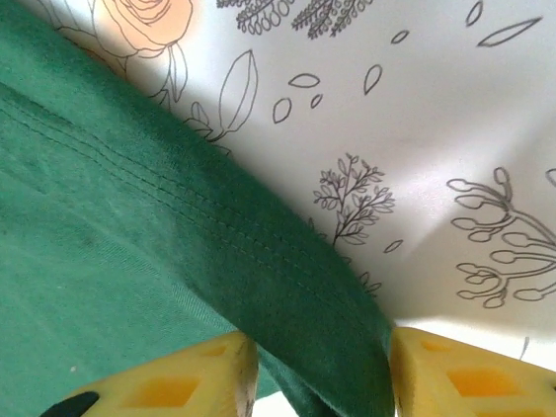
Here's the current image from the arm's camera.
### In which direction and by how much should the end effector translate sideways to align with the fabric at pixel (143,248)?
Left: 4.6 cm

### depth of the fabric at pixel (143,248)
9.8 cm

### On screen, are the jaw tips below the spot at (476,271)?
Yes

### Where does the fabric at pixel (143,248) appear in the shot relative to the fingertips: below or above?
Above

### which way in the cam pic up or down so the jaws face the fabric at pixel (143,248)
Up

